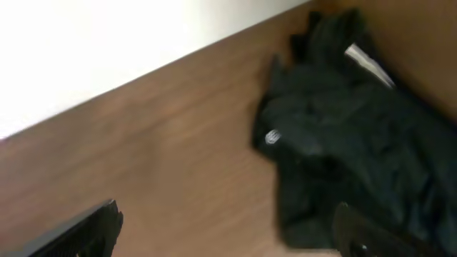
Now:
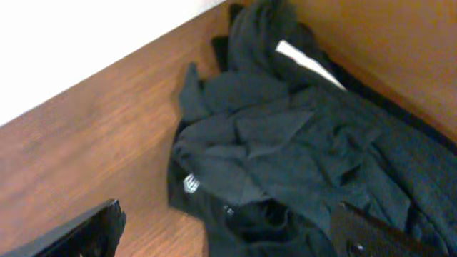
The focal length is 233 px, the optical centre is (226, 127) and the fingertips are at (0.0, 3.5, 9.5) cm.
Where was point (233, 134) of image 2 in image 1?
[307, 108]
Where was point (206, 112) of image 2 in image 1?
[286, 91]
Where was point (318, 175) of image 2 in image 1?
[364, 147]
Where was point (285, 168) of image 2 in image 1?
[342, 137]
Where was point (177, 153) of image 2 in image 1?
[267, 115]
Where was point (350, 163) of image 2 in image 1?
[389, 141]
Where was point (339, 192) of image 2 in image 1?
[377, 160]
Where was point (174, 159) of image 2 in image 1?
[261, 119]
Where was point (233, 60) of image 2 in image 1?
[311, 58]
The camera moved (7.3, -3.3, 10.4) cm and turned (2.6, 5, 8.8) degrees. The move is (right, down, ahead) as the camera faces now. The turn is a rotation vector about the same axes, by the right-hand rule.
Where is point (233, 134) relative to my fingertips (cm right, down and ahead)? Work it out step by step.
Match in image 1: (307, 108)
Lens distortion: small
With the camera's turn undone = (307, 108) rotated by (-2.6, -5, -8.8) degrees = (282, 109)
Parallax in x = 282 - 233 = 49 px
Pixels from centre = 282 - 226 = 56 px
Depth = (focal length * move right - pixels from centre * move ahead) / parallax = (233 * 7.3 - 56 * 10.4) / 49 = (1700.9 - 582.4) / 49 = 1118.5 / 49 = 22.8 cm
Right of the camera = (x - centre x) * depth / focal length = (233 - 226) * 22.8 / 233 = 0.7 cm
Down from the camera = (y - centre y) * depth / focal length = (134 - 127) * 22.8 / 233 = 0.7 cm
Offset = (right, down, depth) - fingertips = (0.7, 0.7, 22.8) - (0.0, 3.5, 9.5) = (0.7, -2.8, 13.3) cm
Between the fingers? no
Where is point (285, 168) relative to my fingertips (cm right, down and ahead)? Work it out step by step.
Match in image 1: (342, 137)
Lens distortion: small
With the camera's turn undone = (342, 137) rotated by (-2.6, -5, -8.8) degrees = (319, 131)
Parallax in y = 131 - 168 = -37 px
Pixels from centre = 131 - 127 = 4 px
Depth = (focal length * move down - pixels from centre * move ahead) / parallax = (233 * (-3.3) - 4 * 10.4) / (-37) = (-768.9 - 41.6) / (-37) = -810.5 / (-37) = 21.9 cm
Right of the camera = (x - centre x) * depth / focal length = (285 - 226) * 21.9 / 233 = 5.5 cm
Down from the camera = (y - centre y) * depth / focal length = (168 - 127) * 21.9 / 233 = 3.9 cm
Offset = (right, down, depth) - fingertips = (5.5, 3.9, 21.9) - (0.0, 3.5, 9.5) = (5.5, 0.4, 12.4) cm
Between the fingers? no
